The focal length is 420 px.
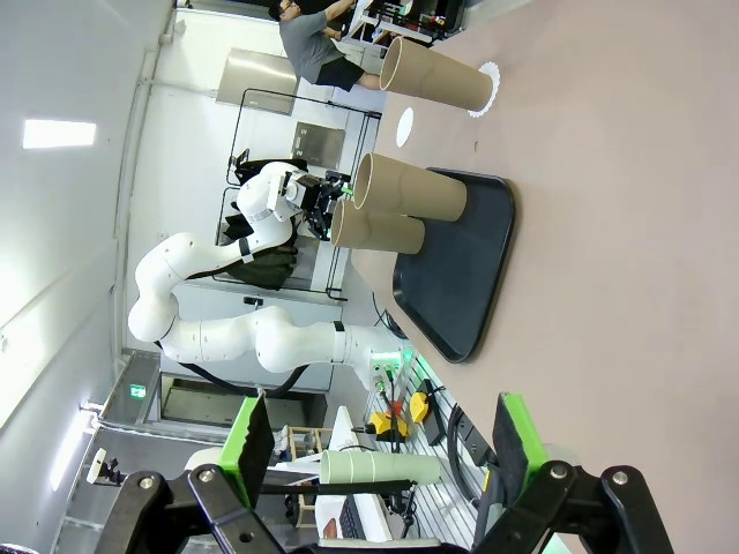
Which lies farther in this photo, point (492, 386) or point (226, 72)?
point (226, 72)

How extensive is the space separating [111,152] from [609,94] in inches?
152.87

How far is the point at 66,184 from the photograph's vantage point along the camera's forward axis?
2381mm

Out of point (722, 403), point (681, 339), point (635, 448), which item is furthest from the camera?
point (635, 448)

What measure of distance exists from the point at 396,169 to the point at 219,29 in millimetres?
4136

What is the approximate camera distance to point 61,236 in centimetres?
244.7

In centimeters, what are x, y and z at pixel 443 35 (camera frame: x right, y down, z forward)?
(54.9, -192.2, 271.3)

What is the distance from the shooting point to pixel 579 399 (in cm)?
35.7

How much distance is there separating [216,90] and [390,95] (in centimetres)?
341.8

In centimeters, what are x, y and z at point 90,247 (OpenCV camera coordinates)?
(-239.8, -37.2, 301.9)

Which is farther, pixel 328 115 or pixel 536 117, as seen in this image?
pixel 328 115

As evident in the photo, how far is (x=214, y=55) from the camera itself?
140.32 inches

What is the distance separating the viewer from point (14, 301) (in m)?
1.85

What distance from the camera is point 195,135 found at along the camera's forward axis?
12.388ft

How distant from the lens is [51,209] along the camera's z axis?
7.278 feet

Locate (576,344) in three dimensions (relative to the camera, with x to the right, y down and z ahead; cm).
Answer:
(20.0, 5.2, 37.3)

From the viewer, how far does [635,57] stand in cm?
30.8

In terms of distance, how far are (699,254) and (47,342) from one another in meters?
3.20

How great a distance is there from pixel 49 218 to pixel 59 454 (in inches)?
71.35

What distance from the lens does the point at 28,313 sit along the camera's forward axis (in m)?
1.97

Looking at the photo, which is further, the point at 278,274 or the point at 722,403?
the point at 278,274

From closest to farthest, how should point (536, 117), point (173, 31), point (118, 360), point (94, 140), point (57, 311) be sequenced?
point (536, 117), point (57, 311), point (94, 140), point (173, 31), point (118, 360)

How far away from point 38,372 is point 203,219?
238.0 centimetres
